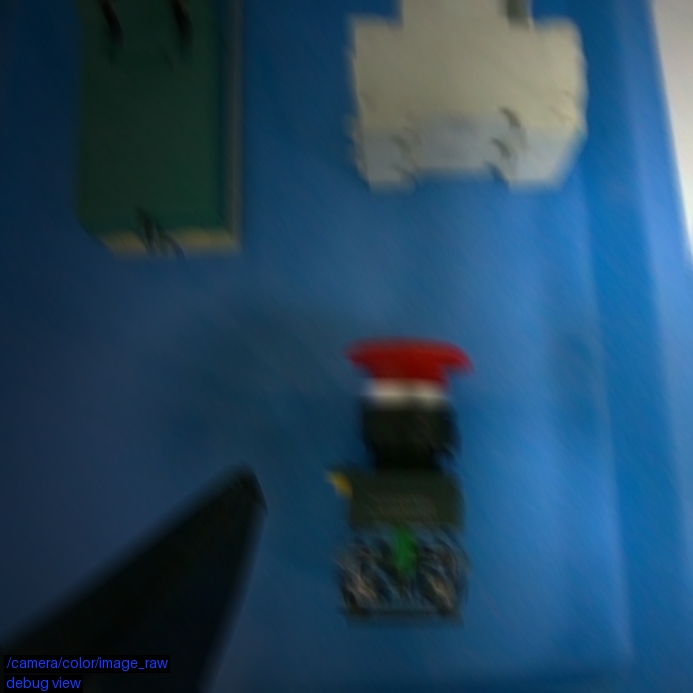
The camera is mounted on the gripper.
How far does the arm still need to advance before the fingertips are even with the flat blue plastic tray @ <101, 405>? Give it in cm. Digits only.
8
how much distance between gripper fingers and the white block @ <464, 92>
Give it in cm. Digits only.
13
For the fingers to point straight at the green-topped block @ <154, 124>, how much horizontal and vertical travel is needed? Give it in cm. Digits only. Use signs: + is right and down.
(-9, -4)
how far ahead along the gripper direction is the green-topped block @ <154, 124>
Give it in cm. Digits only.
11
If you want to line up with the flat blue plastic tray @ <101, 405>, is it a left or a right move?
left
